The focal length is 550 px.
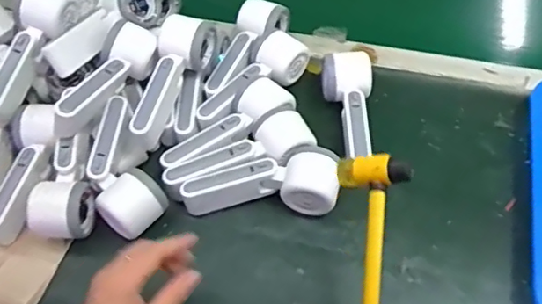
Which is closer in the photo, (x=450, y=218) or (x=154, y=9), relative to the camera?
(x=450, y=218)

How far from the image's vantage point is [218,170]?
0.594 m

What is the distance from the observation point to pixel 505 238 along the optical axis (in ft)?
1.885

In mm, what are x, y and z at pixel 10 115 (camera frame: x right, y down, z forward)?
(-298, -42, 635)

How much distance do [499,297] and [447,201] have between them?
0.114 metres

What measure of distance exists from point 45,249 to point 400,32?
1.315 meters

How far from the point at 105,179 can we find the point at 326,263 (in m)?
0.248

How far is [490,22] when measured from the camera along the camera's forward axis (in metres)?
1.700

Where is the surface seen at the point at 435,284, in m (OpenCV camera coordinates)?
(0.163, 0.131, 0.551)

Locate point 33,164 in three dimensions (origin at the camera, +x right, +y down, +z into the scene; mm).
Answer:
(-259, 14, 605)

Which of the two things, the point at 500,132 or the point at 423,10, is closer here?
the point at 500,132

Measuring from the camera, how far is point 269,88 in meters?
0.638

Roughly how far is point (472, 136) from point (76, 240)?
46.3 centimetres

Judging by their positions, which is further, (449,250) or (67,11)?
(67,11)

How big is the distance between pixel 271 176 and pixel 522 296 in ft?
0.895

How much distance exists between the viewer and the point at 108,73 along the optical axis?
0.605 meters

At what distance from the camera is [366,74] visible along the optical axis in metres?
0.660

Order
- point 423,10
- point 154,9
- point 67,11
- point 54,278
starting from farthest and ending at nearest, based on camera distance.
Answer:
point 423,10
point 154,9
point 67,11
point 54,278

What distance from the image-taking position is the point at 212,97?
66.4cm

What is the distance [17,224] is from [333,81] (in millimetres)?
391

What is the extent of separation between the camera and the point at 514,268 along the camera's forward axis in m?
0.553

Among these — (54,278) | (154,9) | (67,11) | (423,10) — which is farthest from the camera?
(423,10)

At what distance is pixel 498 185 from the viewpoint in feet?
2.012
